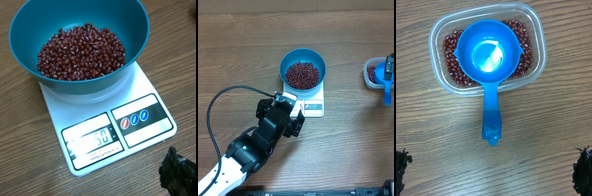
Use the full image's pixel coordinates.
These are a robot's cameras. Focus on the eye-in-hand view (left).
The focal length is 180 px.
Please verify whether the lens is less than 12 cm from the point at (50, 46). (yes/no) No.
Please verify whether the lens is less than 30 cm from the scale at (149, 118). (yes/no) Yes.
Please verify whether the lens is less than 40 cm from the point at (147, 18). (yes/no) Yes.
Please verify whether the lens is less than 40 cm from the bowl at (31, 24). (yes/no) Yes.
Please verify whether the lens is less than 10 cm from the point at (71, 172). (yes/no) No.
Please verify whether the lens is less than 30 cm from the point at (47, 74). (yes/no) Yes.
